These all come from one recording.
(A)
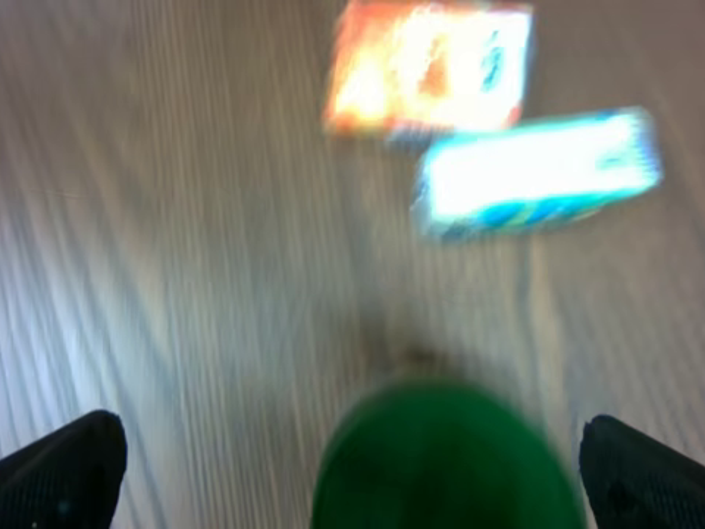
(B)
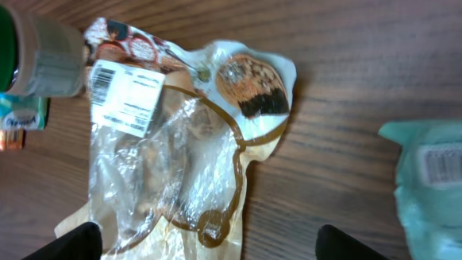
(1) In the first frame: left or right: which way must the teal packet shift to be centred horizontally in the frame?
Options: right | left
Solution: left
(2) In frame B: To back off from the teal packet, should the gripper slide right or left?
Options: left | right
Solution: right
